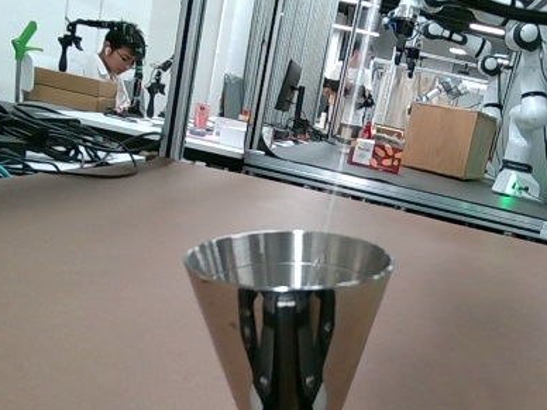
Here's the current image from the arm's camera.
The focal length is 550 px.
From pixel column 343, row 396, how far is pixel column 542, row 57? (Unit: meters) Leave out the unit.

2.451

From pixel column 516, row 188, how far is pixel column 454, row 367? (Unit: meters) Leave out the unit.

2.053

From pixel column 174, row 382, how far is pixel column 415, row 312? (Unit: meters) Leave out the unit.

0.278

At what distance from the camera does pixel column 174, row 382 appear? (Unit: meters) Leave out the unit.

0.308

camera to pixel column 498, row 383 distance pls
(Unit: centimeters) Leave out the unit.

37.8

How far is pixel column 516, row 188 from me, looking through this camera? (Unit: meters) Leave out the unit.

2.232

